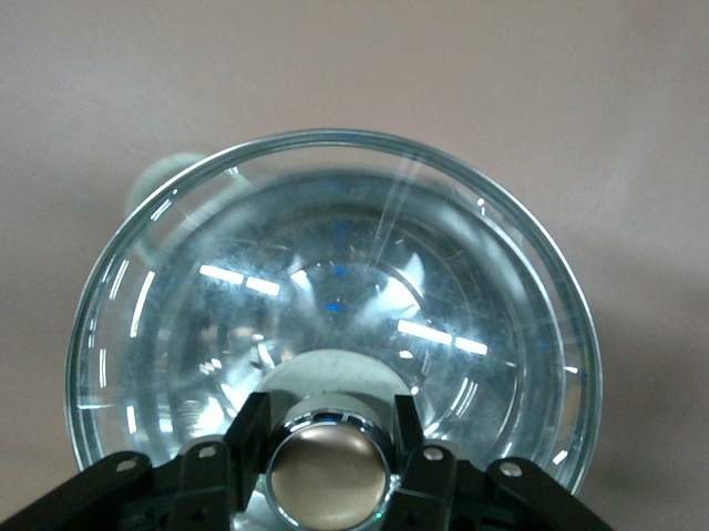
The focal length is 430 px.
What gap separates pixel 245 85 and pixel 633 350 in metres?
0.390

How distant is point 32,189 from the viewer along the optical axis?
1.114 feet

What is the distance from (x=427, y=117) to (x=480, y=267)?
157mm

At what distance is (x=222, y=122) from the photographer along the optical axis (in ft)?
1.103

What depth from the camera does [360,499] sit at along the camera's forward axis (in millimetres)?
152

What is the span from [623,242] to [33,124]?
1.590 ft

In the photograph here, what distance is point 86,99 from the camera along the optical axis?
1.089ft

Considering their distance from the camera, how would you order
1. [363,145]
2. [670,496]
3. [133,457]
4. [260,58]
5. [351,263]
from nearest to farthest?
1. [133,457]
2. [363,145]
3. [351,263]
4. [260,58]
5. [670,496]

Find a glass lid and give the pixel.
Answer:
(332, 299)

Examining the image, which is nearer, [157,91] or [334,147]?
[334,147]

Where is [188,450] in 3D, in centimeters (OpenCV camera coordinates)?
(-4.6, 5.0, 11.7)

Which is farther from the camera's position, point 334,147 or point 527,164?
point 527,164

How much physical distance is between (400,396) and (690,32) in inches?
15.15

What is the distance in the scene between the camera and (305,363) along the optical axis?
0.595 ft

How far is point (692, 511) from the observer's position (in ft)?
1.268

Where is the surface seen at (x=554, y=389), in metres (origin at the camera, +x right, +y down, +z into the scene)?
(0.107, 0.065, 0.233)

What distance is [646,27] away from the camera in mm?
335

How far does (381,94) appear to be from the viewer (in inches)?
13.24
